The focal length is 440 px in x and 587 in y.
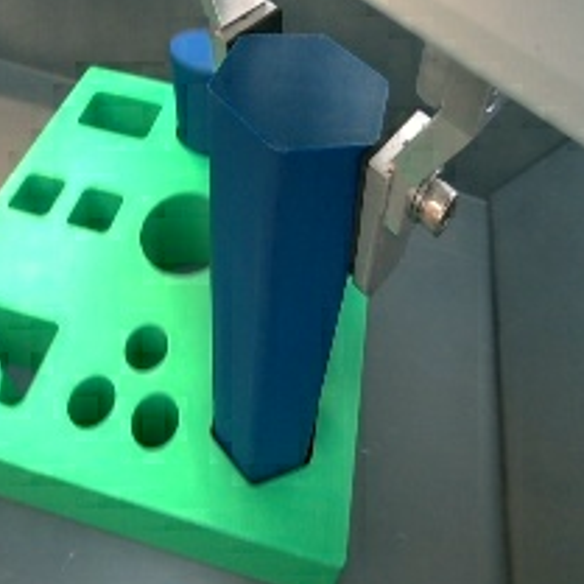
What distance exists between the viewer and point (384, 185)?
4.41 inches

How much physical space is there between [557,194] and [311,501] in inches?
9.98

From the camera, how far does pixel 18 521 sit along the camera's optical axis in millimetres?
217

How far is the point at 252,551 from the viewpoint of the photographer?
0.604ft

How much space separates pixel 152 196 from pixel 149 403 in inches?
4.12

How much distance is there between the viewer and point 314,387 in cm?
17.0

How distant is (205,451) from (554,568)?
0.170 metres

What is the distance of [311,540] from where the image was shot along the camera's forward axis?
177 millimetres

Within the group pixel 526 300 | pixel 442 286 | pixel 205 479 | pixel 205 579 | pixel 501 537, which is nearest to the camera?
pixel 205 479

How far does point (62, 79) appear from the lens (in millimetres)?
402

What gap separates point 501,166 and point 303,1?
18.9 cm

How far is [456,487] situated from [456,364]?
0.064 meters

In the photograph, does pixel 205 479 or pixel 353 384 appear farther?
pixel 353 384

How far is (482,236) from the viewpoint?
0.347 m

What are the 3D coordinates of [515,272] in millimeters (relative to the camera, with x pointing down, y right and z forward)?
(-10, 159, 308)

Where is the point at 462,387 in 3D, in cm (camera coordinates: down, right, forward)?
(4.5, 10.9, 27.7)

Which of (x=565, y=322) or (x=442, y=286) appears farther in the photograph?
(x=442, y=286)

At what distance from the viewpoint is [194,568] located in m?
0.214

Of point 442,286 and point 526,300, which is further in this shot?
point 442,286

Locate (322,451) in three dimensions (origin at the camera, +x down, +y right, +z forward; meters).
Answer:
(0.053, 0.014, 0.196)

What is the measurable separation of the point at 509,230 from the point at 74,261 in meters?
0.301

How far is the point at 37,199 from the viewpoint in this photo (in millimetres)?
275

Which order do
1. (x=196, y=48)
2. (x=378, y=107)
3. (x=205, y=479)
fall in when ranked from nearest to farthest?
(x=378, y=107), (x=205, y=479), (x=196, y=48)
